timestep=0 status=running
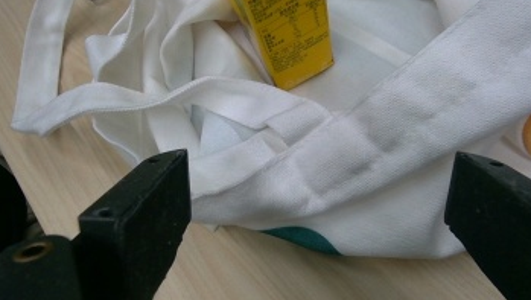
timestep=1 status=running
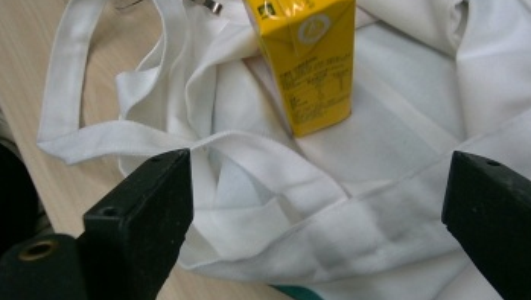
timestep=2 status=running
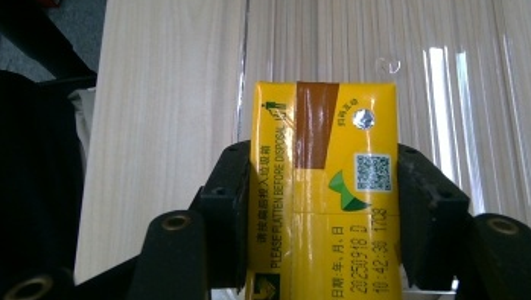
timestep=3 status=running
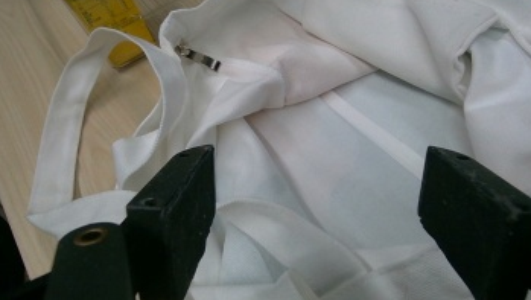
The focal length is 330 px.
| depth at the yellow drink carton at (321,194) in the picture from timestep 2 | 7.2 centimeters |
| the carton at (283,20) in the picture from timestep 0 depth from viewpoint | 16.7 centimeters |
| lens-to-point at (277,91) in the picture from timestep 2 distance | 7.9 centimeters |
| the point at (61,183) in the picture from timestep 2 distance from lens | 31.0 centimeters |
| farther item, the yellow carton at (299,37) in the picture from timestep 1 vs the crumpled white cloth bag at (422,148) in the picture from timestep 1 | the crumpled white cloth bag |
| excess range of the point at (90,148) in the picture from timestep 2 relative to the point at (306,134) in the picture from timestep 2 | 14.9 centimeters |
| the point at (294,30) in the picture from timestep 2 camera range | 22.4 centimeters |
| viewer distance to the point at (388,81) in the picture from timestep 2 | 21.0 centimeters |
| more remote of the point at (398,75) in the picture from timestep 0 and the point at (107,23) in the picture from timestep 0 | the point at (107,23) in the picture from timestep 0 |
